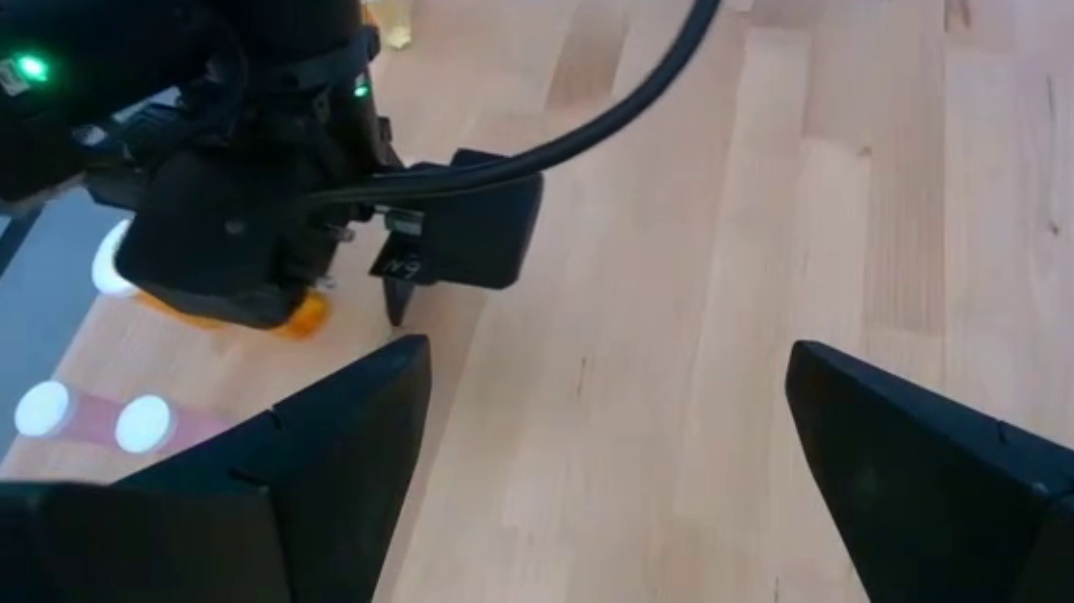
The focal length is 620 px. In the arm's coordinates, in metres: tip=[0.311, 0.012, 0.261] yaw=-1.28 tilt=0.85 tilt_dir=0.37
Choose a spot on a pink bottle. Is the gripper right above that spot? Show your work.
Pink bottle: pixel (60, 411)
Going straight down, the gripper lands at: (619, 525)
Gap right in the image ≈ -0.270 m
Gap up in the image ≈ 0.044 m
Image right, in the arm's axes = (cos(yaw), sin(yaw)) = (cos(-1.28), sin(-1.28)) = (0.287, -0.958)
Image up, in the arm's axes = (-sin(yaw), cos(yaw)) = (0.958, 0.287)
Move = gap right · image right + gap up · image up = -0.270 · (0.287, -0.958) + 0.044 · (0.958, 0.287) = (-0.035, 0.271) m
Goal = tip + move = (0.311, 0.012) + (-0.035, 0.271) = (0.276, 0.283) m
Length of the move = √((-0.035)² + 0.271²) = 0.273 m
Lined up (within 0.02 m)? 0.273 ≥ 0.02, so no
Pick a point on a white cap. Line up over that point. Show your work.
White cap: pixel (146, 419)
Going straight down, the gripper lands at: (619, 525)
Gap right in the image ≈ -0.221 m
Gap up in the image ≈ 0.039 m
Image right, in the arm's axes = (cos(yaw), sin(yaw)) = (cos(-1.28), sin(-1.28)) = (0.287, -0.958)
Image up, in the arm's axes = (-sin(yaw), cos(yaw)) = (0.958, 0.287)
Move = gap right · image right + gap up · image up = -0.221 · (0.287, -0.958) + 0.039 · (0.958, 0.287) = (-0.026, 0.223) m
Goal = tip + move = (0.311, 0.012) + (-0.026, 0.223) = (0.285, 0.235) m
Length of the move = √((-0.026)² + 0.223²) = 0.225 m
Lined up before moving (within 0.02 m)? 0.225 ≥ 0.02, so no
